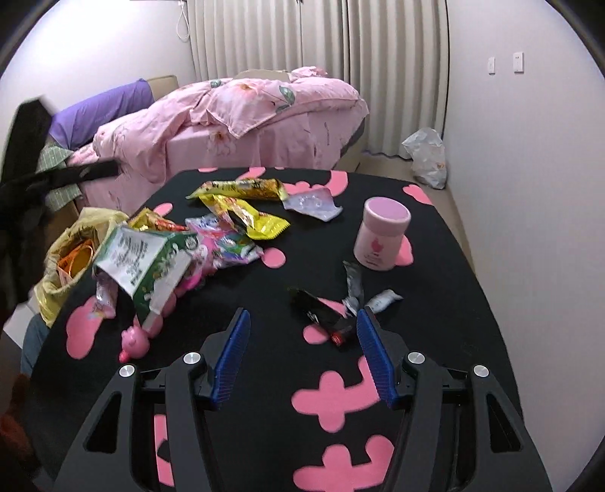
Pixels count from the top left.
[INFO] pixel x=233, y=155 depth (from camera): 53.6 centimeters
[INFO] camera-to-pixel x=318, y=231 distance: 30.6 centimeters
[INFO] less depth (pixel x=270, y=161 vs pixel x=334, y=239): pixel x=334, y=239
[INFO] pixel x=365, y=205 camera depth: 23.5 centimeters
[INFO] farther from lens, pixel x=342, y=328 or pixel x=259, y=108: pixel x=259, y=108
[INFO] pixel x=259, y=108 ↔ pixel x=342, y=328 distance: 49.7 centimeters
